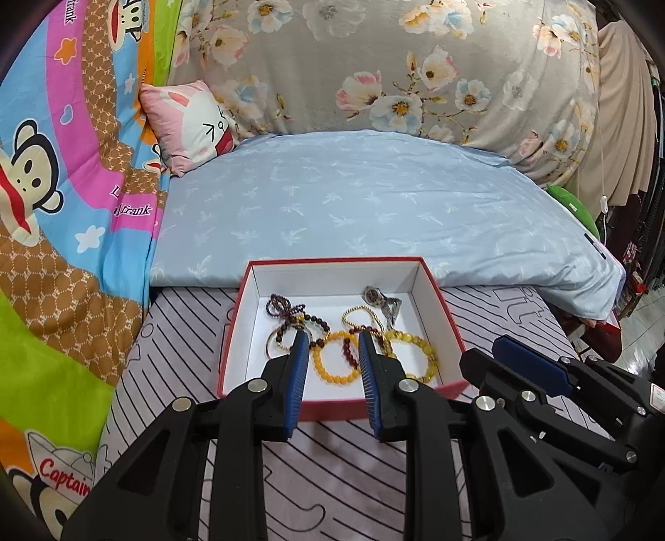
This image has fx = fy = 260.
Please tell me the depth of the red box at (333, 262) as seen from the camera. (Unit: centimeters) Just the number.
32.1
So how far away from us is the silver watch at (374, 296) in this picture? (Unit: centimeters) Just the number.
33.8
Where along the depth axis is the pink rabbit pillow at (195, 125), counting from the camera? (Unit: centimeters) Just the number.
63.6
